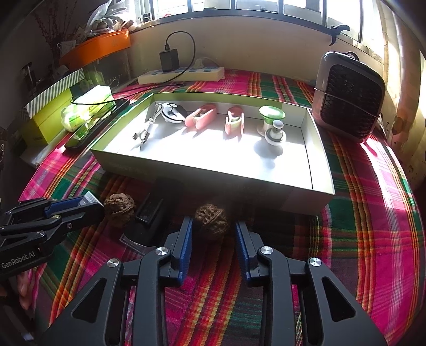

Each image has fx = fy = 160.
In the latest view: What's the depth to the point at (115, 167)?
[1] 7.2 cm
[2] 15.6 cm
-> 2
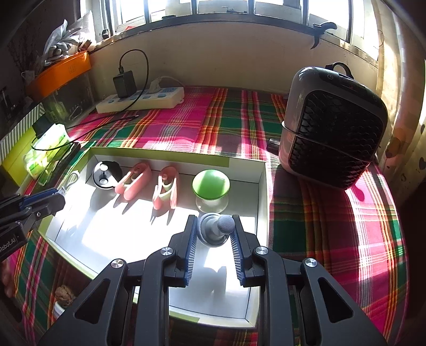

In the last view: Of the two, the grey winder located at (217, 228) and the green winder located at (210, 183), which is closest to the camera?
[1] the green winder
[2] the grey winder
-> 2
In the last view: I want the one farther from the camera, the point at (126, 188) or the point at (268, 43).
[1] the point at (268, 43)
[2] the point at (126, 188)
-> 1
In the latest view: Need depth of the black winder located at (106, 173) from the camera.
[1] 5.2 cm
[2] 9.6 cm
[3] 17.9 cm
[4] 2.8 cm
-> 3
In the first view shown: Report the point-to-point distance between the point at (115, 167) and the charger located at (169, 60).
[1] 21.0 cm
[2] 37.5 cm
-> 2
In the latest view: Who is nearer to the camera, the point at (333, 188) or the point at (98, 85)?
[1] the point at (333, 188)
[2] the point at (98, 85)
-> 1
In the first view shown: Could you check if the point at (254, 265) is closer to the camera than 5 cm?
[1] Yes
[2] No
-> 2
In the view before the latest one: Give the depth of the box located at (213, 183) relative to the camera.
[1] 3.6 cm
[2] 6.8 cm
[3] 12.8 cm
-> 3
